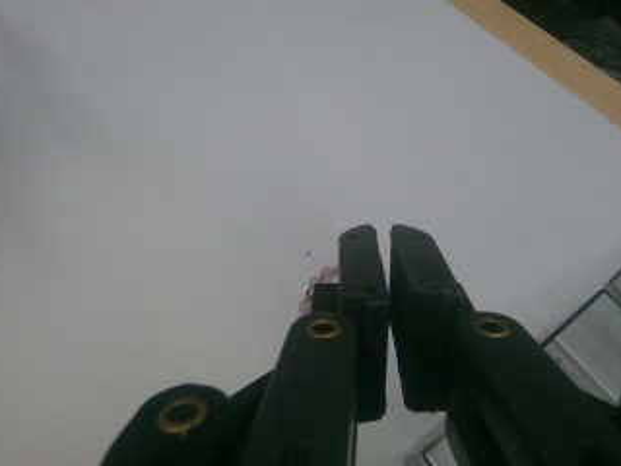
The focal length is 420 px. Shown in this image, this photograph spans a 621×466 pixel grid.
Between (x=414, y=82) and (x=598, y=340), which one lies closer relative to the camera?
(x=598, y=340)

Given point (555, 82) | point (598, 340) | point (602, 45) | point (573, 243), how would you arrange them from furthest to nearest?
1. point (602, 45)
2. point (555, 82)
3. point (573, 243)
4. point (598, 340)

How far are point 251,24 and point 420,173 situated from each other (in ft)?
0.682

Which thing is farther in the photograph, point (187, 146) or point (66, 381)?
point (187, 146)

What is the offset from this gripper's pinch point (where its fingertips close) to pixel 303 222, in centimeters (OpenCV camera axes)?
(-2.0, -1.3, 14.5)

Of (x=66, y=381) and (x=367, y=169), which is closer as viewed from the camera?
(x=66, y=381)

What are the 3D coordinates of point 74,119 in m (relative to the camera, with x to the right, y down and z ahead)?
(-0.157, -0.076, 0.290)

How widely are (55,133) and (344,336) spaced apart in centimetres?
28.4

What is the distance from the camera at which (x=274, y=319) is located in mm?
222

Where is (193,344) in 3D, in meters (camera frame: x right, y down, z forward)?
(-0.057, 0.055, 0.211)

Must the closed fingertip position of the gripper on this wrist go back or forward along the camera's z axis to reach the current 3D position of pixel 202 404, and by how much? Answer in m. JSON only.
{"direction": "back", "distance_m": 0.052}

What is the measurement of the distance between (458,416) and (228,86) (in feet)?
0.992

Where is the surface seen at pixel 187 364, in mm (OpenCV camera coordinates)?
(-59, 63, 206)

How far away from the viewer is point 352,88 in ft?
1.091

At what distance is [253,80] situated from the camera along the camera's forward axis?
0.329m

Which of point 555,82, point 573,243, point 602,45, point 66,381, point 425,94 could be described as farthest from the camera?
point 602,45

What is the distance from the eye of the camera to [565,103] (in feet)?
1.122

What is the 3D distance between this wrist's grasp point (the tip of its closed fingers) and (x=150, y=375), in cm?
14.1

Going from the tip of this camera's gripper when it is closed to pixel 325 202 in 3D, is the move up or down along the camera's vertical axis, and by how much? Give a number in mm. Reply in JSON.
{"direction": "up", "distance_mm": 25}

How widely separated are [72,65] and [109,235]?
0.528 feet

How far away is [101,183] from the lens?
0.262 m

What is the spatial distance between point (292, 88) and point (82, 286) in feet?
0.660

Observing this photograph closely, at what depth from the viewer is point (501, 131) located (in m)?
0.317

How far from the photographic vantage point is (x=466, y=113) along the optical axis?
1.069 feet

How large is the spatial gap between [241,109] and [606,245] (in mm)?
266

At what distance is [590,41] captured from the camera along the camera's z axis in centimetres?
158.9

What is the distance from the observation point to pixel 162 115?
0.299m
